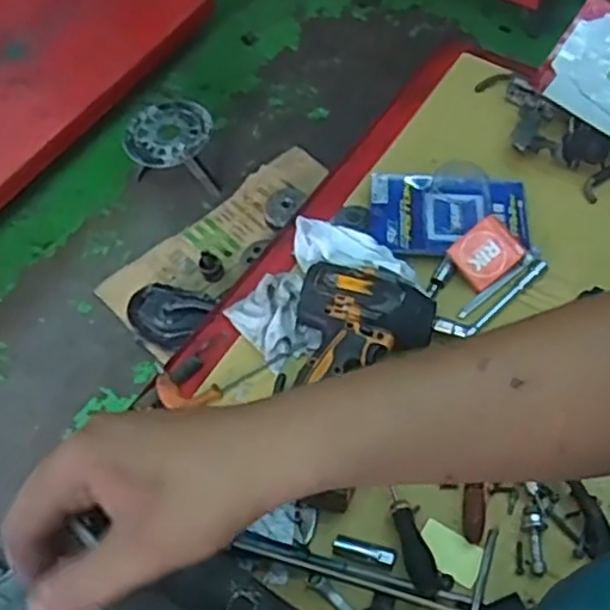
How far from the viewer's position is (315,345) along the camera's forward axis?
0.883 metres

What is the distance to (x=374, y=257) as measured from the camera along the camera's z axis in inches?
34.63

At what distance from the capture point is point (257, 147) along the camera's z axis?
80.19 inches

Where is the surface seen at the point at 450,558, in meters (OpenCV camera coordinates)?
(0.148, 0.259, 0.730)

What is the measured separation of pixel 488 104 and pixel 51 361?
3.852 feet

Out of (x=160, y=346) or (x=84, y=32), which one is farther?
(x=84, y=32)

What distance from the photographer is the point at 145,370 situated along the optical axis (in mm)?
1749

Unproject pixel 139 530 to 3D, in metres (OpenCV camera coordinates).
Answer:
(-0.069, 0.096, 0.322)

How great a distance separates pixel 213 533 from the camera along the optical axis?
12.94 inches

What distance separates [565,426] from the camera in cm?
34.9

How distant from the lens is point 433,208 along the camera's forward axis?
95.5cm

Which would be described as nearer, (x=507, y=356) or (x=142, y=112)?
(x=507, y=356)

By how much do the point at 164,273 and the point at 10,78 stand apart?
0.678 meters

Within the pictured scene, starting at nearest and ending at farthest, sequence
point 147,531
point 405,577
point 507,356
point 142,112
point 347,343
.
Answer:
1. point 147,531
2. point 507,356
3. point 405,577
4. point 347,343
5. point 142,112

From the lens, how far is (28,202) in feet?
6.539

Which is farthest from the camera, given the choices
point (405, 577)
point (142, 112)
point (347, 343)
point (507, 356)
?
point (142, 112)

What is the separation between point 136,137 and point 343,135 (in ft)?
1.745

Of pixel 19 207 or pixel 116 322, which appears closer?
pixel 116 322

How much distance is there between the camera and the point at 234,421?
1.126 ft

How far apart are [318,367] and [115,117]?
60.17 inches

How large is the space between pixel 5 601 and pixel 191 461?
0.490 ft

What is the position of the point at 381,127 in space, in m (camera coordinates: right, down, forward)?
(0.114, -0.259, 1.096)

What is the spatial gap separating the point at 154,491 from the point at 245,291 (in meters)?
0.655
